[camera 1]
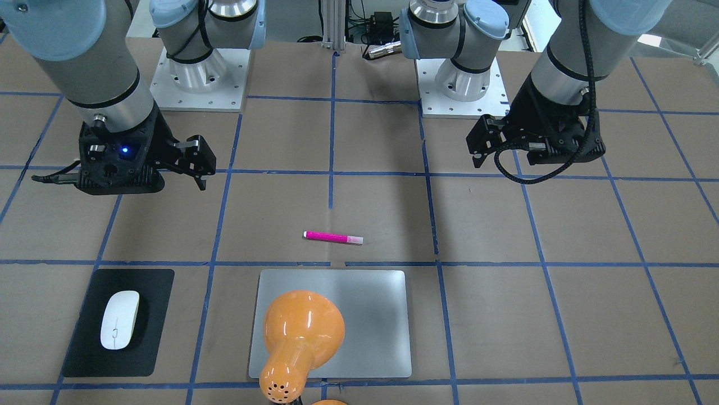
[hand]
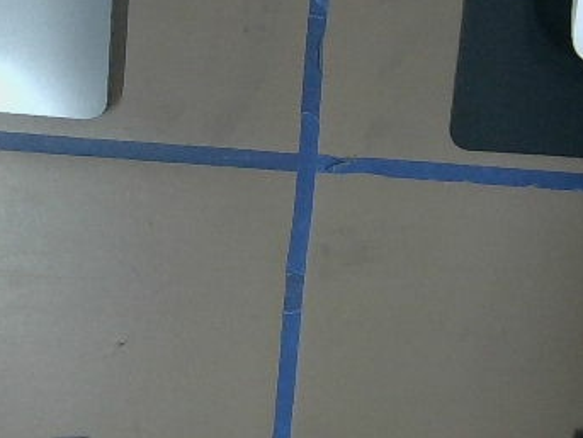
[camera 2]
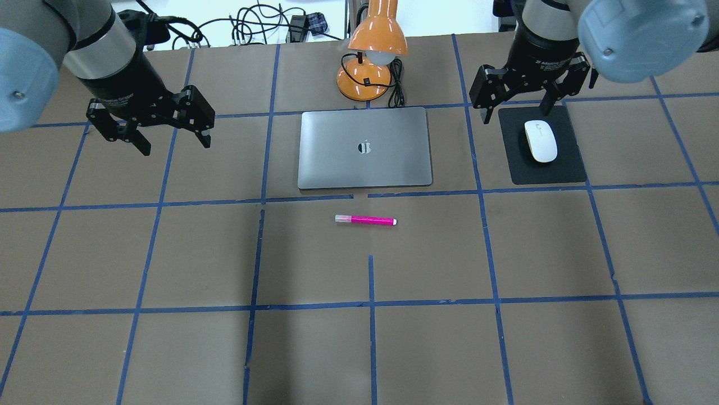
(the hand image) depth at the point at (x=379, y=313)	44.5 centimetres
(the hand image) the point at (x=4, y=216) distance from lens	42.2 centimetres
